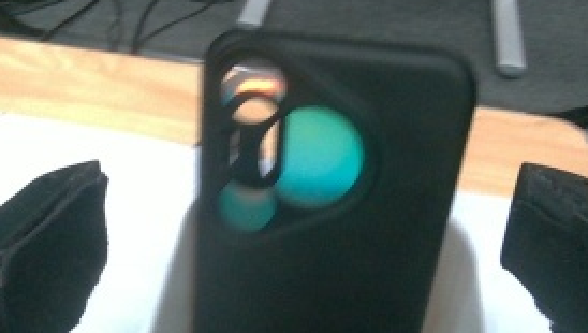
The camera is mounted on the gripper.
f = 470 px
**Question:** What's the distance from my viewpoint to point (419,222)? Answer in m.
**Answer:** 0.136 metres.

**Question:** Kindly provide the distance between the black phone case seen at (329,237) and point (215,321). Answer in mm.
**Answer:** 48 millimetres.

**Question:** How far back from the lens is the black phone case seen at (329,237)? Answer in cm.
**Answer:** 13.9 centimetres.

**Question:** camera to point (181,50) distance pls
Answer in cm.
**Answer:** 129.8 centimetres.

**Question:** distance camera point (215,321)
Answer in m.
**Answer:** 0.150 metres.

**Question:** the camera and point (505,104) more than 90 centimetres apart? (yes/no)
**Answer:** Yes.

